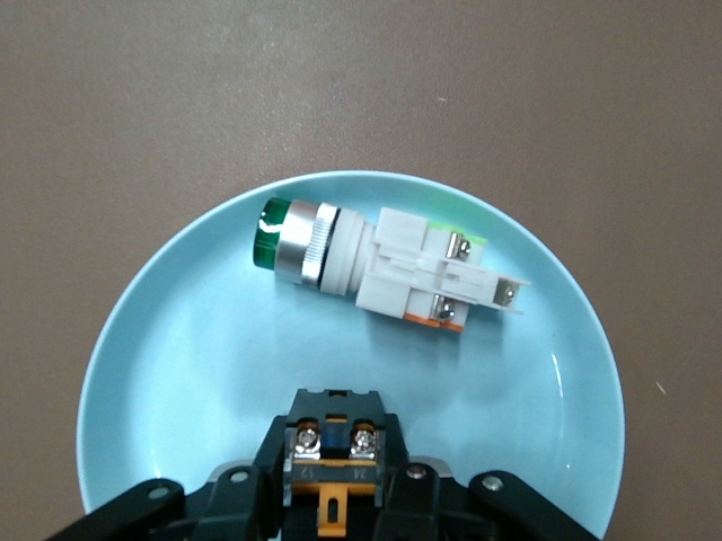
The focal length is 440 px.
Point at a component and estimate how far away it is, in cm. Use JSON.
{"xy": [410, 267], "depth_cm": 12.9}
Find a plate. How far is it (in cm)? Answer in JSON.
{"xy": [209, 344], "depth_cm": 15.9}
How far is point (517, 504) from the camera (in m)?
0.102
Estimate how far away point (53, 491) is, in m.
0.162
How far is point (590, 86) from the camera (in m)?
0.163
